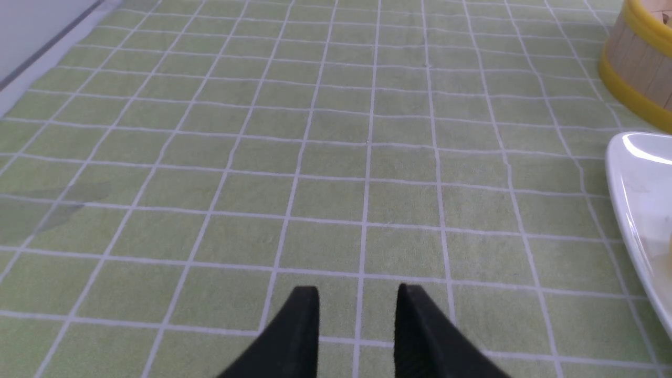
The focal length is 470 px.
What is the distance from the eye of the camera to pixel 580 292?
26.3 centimetres

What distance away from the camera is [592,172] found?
33.7cm

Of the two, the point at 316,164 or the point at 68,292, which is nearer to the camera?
the point at 68,292

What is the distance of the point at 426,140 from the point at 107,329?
0.245m

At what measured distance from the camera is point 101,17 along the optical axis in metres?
0.508

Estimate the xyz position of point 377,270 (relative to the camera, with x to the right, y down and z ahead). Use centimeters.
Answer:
(2.2, 4.3, 27.2)

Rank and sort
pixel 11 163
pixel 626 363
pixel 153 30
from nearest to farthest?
pixel 626 363, pixel 11 163, pixel 153 30

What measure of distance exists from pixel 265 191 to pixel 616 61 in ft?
1.060

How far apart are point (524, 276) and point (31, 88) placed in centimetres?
41.5

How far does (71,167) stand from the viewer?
0.333 metres

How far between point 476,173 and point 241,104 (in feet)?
0.646

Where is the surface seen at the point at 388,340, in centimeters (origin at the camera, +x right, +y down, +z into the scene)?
(2.5, 7.4, 24.1)

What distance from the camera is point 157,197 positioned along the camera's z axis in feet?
1.030

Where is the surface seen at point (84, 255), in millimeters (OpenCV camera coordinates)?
(-148, 35, 278)

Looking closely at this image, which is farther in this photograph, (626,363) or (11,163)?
(11,163)

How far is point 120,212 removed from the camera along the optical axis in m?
0.303

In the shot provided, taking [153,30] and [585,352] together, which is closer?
[585,352]

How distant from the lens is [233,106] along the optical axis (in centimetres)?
39.1

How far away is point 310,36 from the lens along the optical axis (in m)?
0.485

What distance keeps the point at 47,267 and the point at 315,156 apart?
0.591 ft

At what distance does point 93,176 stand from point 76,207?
1.18 inches

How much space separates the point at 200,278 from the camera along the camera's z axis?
0.877ft

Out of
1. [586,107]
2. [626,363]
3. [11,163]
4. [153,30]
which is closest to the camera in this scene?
[626,363]
